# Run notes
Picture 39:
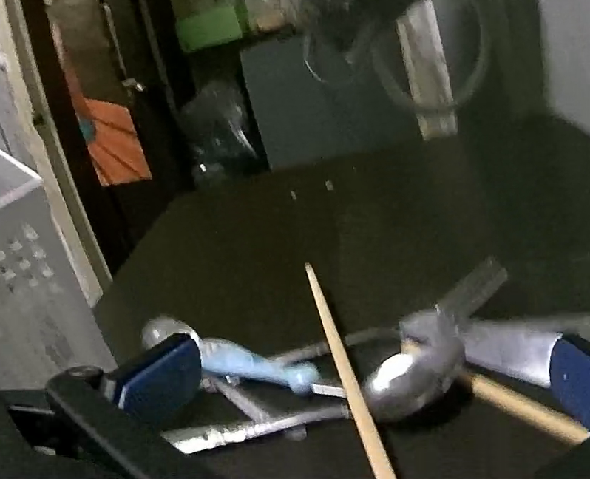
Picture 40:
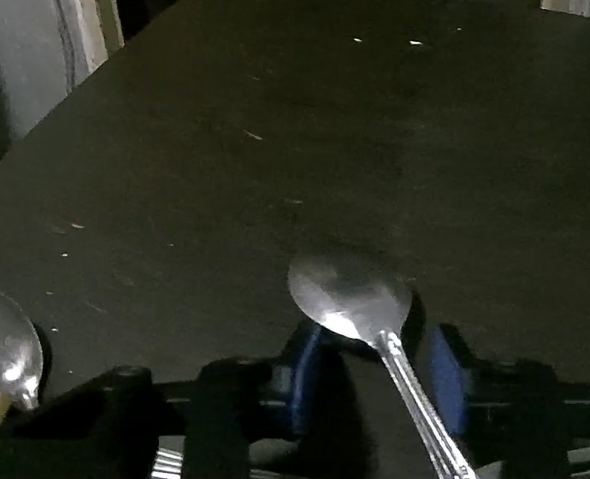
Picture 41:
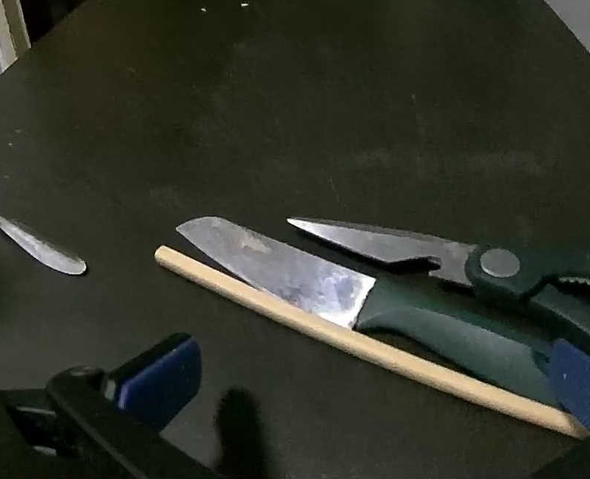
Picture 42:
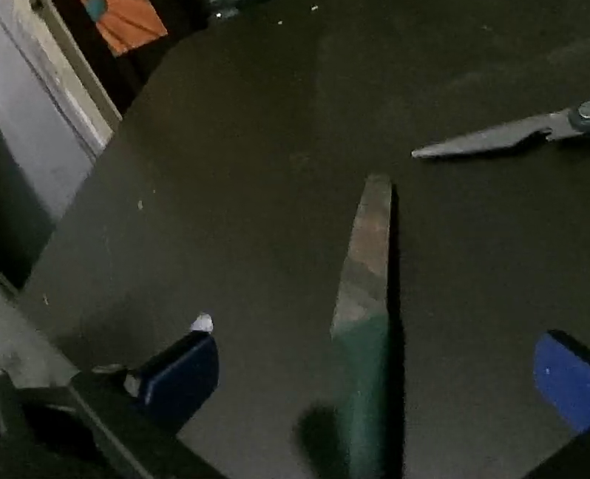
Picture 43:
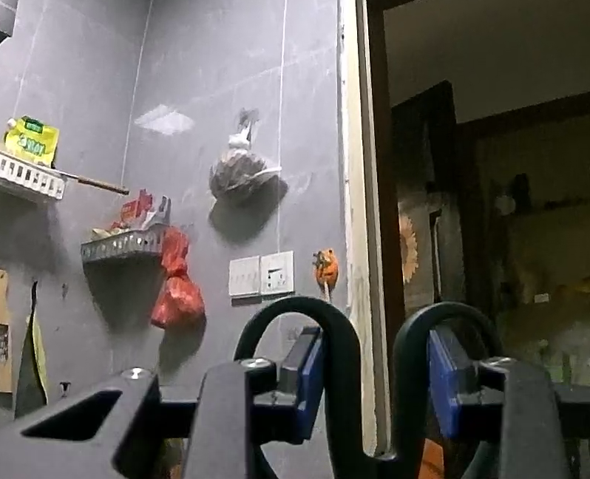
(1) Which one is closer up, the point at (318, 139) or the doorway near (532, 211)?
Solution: point at (318, 139)
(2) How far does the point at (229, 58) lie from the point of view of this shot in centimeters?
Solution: 145.5
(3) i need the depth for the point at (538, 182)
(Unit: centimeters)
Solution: 215.9
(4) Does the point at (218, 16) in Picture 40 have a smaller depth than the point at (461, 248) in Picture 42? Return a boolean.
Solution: false
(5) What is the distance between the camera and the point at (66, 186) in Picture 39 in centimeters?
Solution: 101.6
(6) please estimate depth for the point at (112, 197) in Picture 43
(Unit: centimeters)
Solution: 155.7
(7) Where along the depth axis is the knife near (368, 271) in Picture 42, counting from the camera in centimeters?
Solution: 22.3
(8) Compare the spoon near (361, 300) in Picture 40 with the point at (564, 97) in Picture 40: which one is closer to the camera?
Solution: spoon near (361, 300) in Picture 40
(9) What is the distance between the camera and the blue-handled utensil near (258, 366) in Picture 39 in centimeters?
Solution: 28.9
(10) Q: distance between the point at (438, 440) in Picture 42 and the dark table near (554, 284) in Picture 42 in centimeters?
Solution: 6.9
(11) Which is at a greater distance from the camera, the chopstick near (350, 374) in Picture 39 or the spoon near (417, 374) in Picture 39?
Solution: chopstick
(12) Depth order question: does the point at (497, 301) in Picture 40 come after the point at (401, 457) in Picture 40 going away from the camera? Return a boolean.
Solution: true
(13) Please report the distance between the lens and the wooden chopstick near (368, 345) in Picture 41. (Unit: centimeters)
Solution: 17.8
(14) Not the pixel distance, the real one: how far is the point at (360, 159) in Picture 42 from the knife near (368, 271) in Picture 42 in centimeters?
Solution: 8.7
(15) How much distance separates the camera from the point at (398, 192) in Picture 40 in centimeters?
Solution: 23.0
